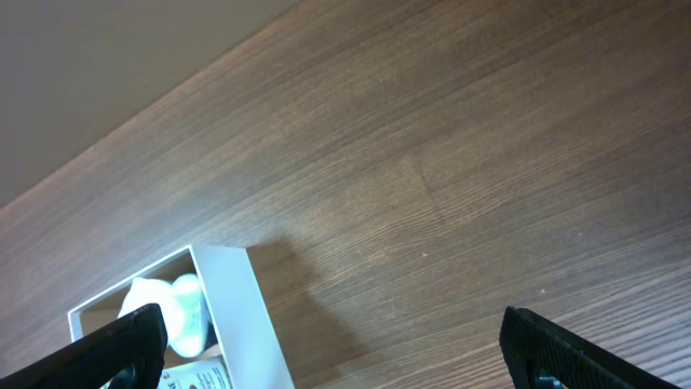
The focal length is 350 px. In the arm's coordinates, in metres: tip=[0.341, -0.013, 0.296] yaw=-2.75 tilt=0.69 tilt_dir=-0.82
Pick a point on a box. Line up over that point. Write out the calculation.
Box: at (248, 347)
Going straight down, the gripper lands at: (423, 282)
Gap right in the image ~ -0.178 m
Gap up in the image ~ -0.067 m
Image right, in the arm's axes = (cos(yaw), sin(yaw)) = (cos(-2.75), sin(-2.75)) = (-0.924, -0.382)
Image up, in the arm's axes = (-sin(yaw), cos(yaw)) = (0.382, -0.924)
Move = gap right * image right + gap up * image up = -0.178 * (-0.924, -0.382) + (-0.067) * (0.382, -0.924) = (0.139, 0.130) m
Goal = tip + move = (0.341, -0.013) + (0.139, 0.130) = (0.480, 0.117) m
Distance to move = sqrt(0.139**2 + 0.130**2) = 0.190 m
Already lined up (within 0.02 m)? 0.190 >= 0.02, so no
